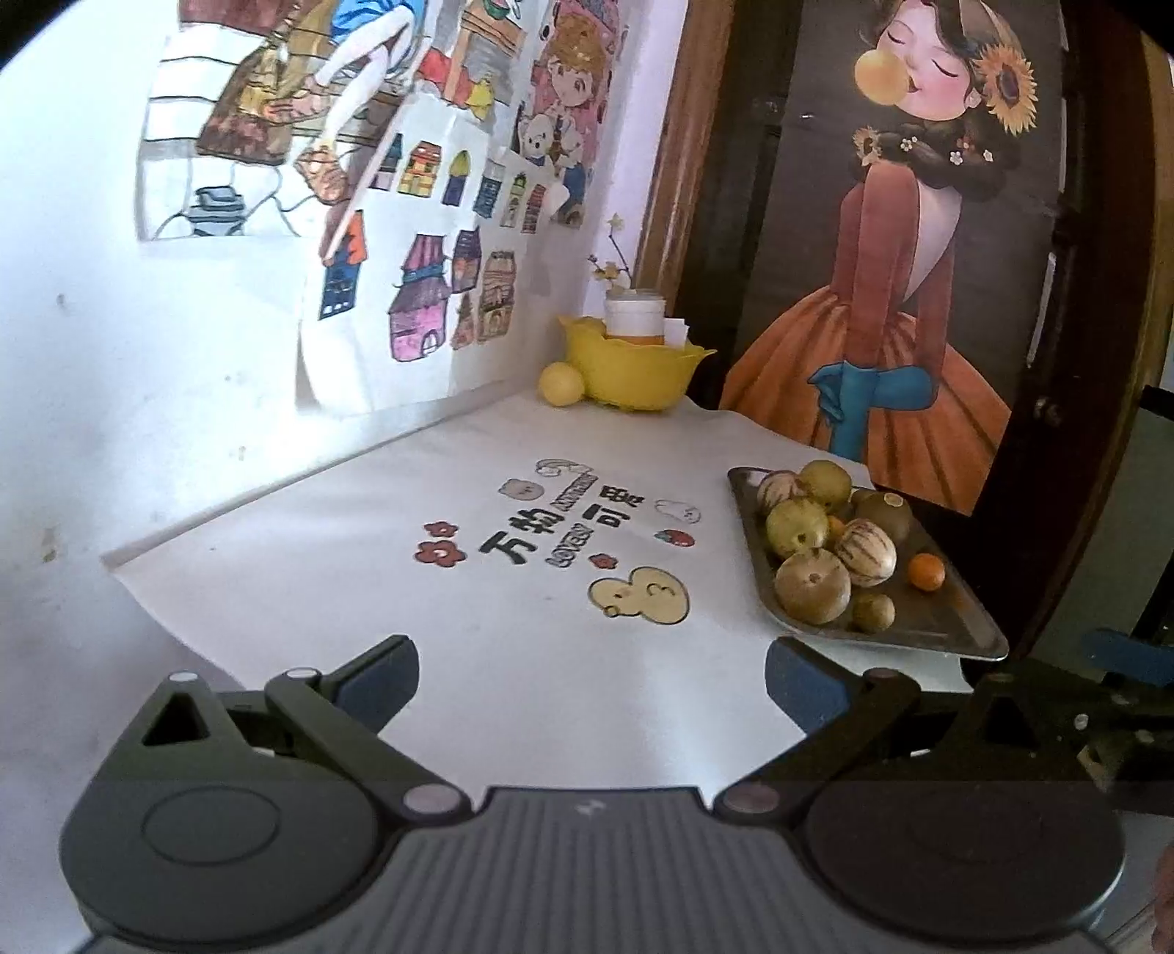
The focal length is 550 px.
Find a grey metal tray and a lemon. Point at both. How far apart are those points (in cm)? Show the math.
Grey metal tray: pixel (947, 621), depth ~ 35.2 cm
Lemon: pixel (560, 382), depth ~ 66.1 cm
Gap in the image plane ~ 39.9 cm
Depth gap = 66.1 - 35.2 = 30.9 cm
Straight-line distance = sqrt(gap in the image plane**2 + depth gap**2) = sqrt(39.9**2 + 30.9**2) = 50.5 cm
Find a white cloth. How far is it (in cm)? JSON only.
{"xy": [536, 687], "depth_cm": 24.1}
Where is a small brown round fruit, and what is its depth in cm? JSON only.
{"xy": [813, 588], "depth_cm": 31.9}
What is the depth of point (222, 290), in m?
0.245
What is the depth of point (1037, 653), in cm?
73.2
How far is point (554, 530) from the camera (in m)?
0.386
